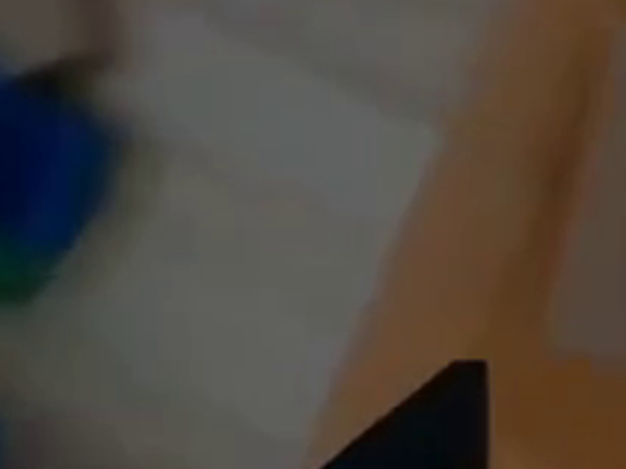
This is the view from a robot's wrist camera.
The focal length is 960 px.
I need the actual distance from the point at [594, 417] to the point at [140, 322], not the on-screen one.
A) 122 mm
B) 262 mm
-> A
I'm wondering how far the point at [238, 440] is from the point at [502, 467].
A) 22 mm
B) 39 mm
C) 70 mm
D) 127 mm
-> C
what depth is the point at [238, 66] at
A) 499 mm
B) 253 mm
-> B
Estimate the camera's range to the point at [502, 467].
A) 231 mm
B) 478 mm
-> A
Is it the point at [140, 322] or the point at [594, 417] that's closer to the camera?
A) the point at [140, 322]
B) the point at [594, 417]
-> B
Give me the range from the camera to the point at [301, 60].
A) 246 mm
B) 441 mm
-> A
